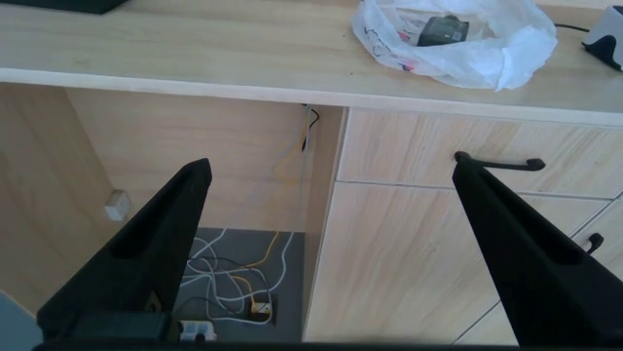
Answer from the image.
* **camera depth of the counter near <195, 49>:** 45.6 cm
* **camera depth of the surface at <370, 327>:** 89.1 cm
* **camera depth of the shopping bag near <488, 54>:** 36.4 cm
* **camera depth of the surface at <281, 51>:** 47.2 cm
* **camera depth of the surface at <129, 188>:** 118.6 cm
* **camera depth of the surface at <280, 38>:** 50.5 cm
